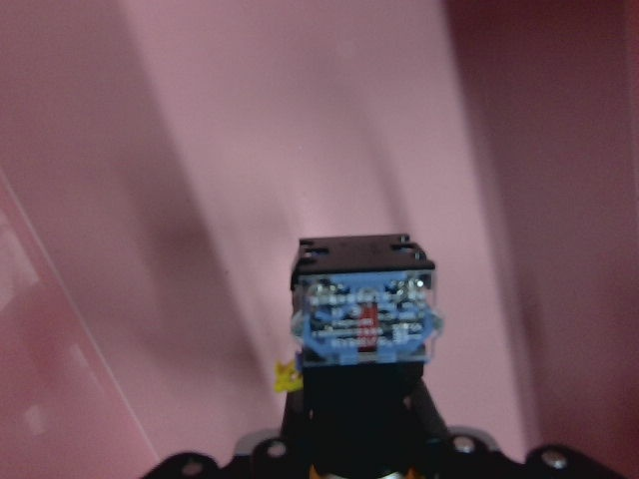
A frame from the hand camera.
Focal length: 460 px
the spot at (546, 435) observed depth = 20 centimetres
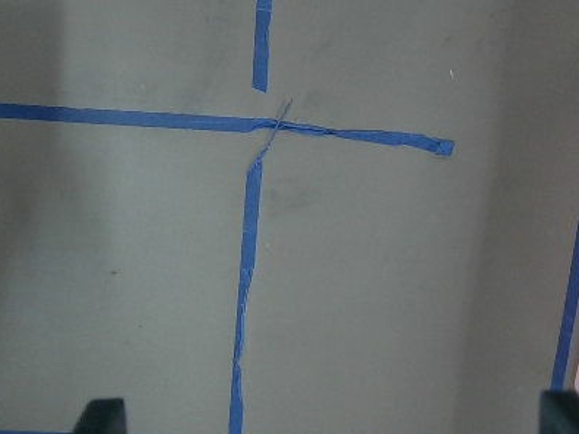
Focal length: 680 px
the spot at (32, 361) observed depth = 48 centimetres
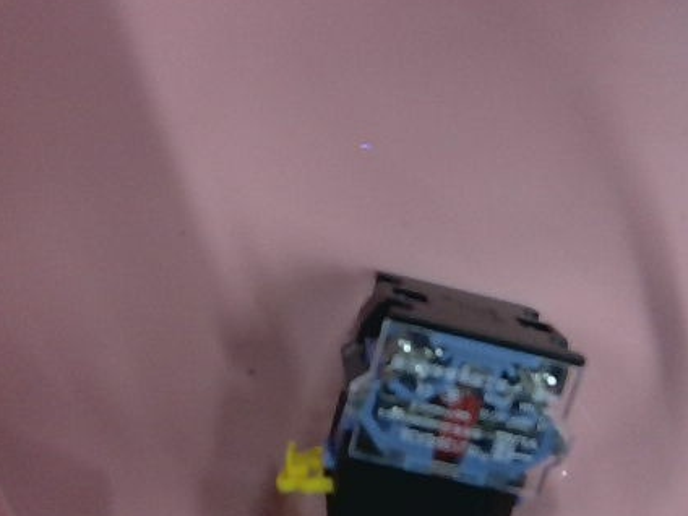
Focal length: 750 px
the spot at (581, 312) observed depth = 14 centimetres
